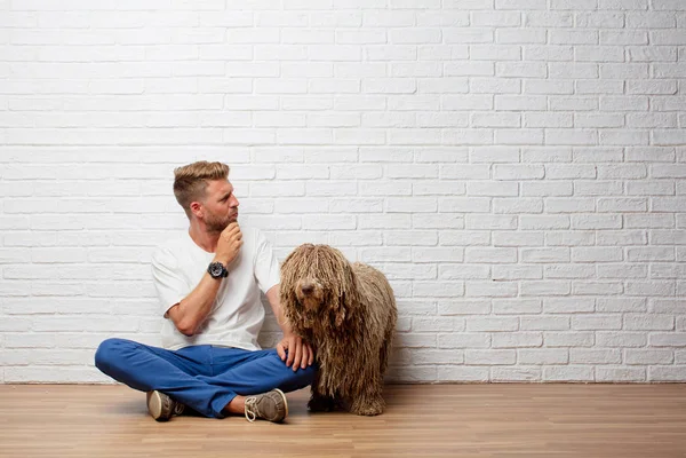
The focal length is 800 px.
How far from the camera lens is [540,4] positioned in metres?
3.76

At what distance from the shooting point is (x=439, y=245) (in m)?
3.72

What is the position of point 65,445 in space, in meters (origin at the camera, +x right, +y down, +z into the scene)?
(-0.86, 0.67, 2.48)

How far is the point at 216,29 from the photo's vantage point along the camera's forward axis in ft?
12.1

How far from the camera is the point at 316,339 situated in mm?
3014

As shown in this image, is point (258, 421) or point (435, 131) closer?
point (258, 421)

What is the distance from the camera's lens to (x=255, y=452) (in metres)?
2.38

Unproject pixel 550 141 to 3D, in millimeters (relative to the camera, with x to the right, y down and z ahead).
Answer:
(977, -412, 3748)

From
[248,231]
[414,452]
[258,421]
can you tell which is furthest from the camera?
[248,231]

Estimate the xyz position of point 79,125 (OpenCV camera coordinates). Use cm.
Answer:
(-122, -48, 369)

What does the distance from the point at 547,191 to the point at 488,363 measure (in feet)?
2.79

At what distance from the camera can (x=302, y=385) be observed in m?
3.08

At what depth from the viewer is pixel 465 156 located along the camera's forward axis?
373 cm

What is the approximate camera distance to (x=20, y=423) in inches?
111

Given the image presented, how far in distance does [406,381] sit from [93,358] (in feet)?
4.77

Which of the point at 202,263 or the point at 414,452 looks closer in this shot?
the point at 414,452

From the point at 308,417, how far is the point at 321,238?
98 centimetres

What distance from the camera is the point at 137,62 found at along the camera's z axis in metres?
3.70

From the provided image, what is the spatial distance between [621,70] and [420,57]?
3.14 feet

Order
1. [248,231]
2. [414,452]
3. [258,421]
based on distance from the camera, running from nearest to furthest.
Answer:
[414,452] → [258,421] → [248,231]

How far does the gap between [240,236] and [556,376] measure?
162 cm

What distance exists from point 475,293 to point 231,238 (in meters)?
1.20
